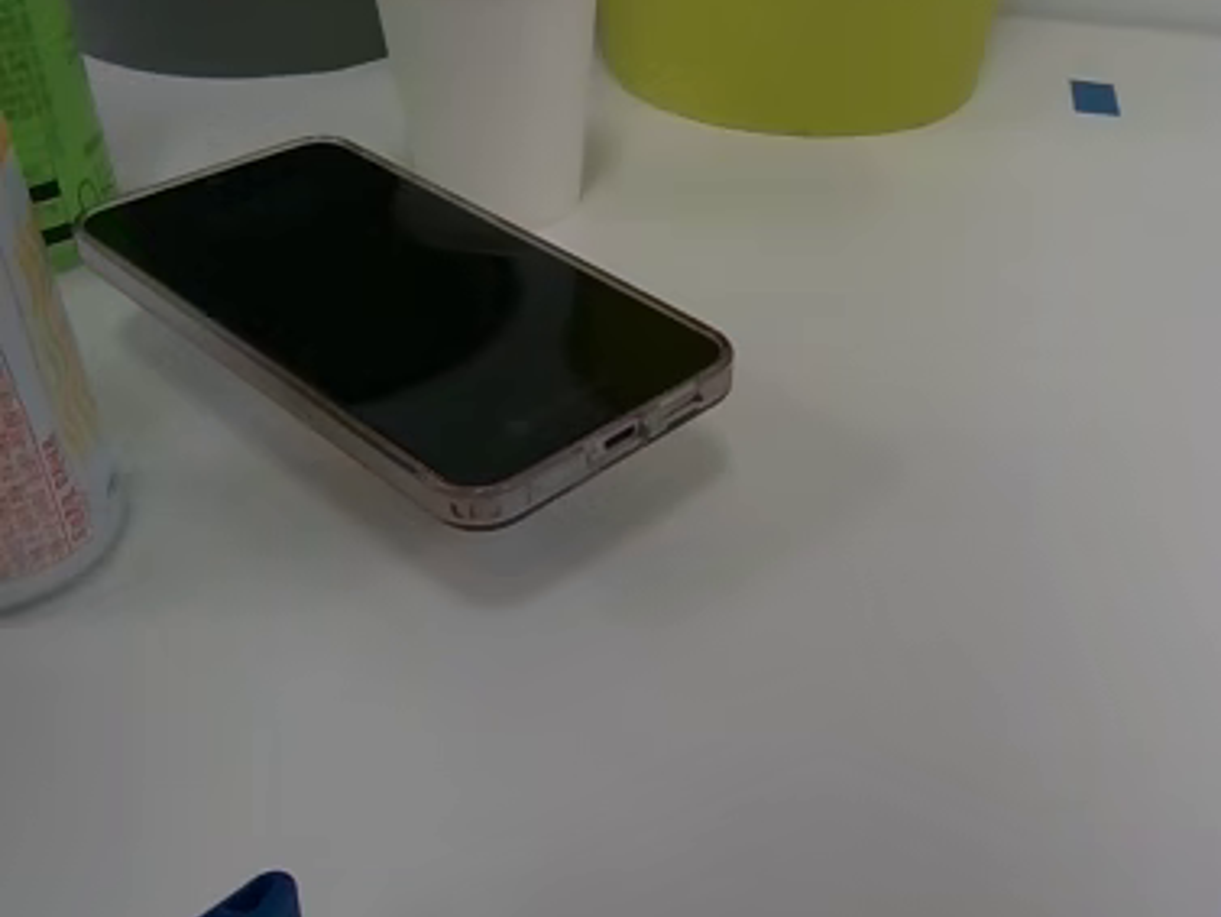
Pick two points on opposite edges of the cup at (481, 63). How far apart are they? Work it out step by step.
Actual span ≈ 6.0 cm
Edge pixels: (389, 58), (593, 70)
Span in the image = √((593 - 389)² + (70 - 58)²) = 204 px
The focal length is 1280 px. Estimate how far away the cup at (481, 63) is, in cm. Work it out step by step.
Depth = focal length · actual span / span in the image = 1280 · 6.0 / 204 = 37.6 cm
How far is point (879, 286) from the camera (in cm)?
39.4
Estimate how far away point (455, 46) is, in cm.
35.8
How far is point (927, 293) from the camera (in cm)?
39.3
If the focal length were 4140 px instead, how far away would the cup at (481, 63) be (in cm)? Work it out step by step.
Depth = focal length · actual span / span in the image = 4140 · 6.0 / 204 = 121.8 cm
